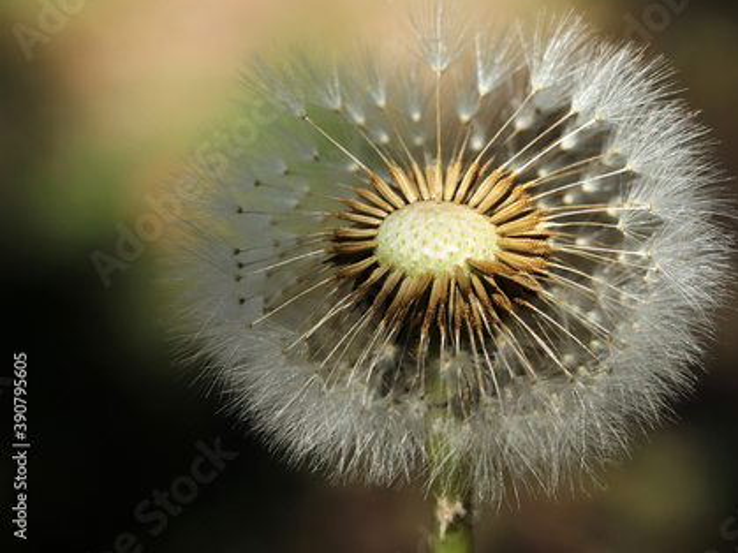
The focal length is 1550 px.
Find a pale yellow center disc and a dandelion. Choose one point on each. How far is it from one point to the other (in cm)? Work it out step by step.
Pale yellow center disc: at (435, 238), depth ≈ 12.4 cm
Dandelion: at (460, 258), depth ≈ 12.4 cm
Offset across the image ≈ 0.3 cm
Depth offset = 12.4 − 12.4 = 0.0 cm
Total distance = √(offset across the image² + depth offset²) = √(0.3² + 0.0²) = 0.3 cm
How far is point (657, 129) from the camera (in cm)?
13.4
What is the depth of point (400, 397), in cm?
12.9
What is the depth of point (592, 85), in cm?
13.5
